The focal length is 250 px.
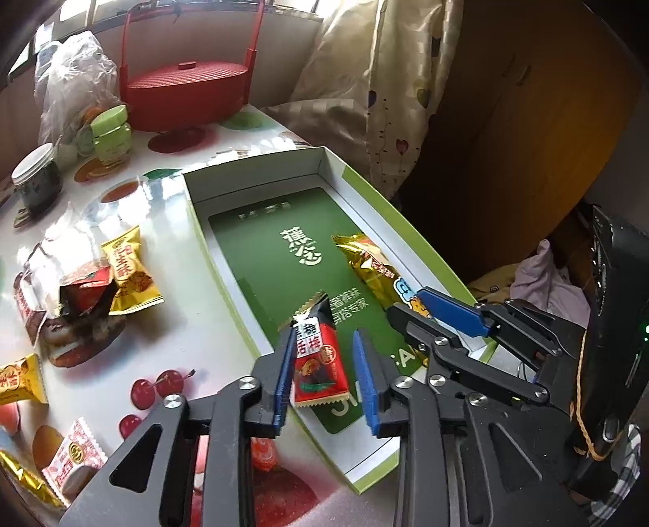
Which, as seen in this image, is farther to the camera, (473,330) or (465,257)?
(465,257)

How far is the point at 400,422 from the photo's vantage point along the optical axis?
6.4cm

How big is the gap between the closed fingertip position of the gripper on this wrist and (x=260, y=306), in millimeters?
53

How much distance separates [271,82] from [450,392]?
2.319 feet

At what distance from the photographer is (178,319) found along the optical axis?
142 mm

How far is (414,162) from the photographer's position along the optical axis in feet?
1.895

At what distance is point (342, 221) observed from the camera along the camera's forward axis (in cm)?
22.7

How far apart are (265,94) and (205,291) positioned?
0.602 m

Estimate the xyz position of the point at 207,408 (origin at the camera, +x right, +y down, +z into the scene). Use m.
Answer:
(-0.037, 0.044, 0.066)

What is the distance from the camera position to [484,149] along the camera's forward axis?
2.017 feet

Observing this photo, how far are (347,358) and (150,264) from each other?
0.159 m

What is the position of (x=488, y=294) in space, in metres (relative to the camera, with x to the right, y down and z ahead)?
(0.572, 0.075, 0.724)

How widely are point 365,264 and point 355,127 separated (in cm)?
47.9

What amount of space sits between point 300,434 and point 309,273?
113 millimetres

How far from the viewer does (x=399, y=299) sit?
0.164 m

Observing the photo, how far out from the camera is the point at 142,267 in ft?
0.454

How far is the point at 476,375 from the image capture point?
0.090m

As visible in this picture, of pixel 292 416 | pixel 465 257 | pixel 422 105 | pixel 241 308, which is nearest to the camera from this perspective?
pixel 292 416

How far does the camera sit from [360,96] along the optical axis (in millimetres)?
495

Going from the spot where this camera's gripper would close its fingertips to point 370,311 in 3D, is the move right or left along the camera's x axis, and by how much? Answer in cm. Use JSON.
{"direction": "right", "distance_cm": 3.5}

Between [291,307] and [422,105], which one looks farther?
[422,105]

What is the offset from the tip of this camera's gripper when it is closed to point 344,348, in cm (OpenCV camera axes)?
(1.5, 1.5, 2.9)

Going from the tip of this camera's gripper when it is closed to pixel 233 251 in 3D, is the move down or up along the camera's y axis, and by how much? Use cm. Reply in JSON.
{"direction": "up", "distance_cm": 5.1}

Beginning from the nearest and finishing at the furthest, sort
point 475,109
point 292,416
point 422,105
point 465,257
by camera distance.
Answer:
point 292,416, point 422,105, point 475,109, point 465,257

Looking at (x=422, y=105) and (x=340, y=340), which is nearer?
(x=340, y=340)

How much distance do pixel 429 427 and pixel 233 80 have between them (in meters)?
0.427

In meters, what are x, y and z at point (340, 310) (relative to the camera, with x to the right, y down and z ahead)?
(0.012, 0.027, 0.174)
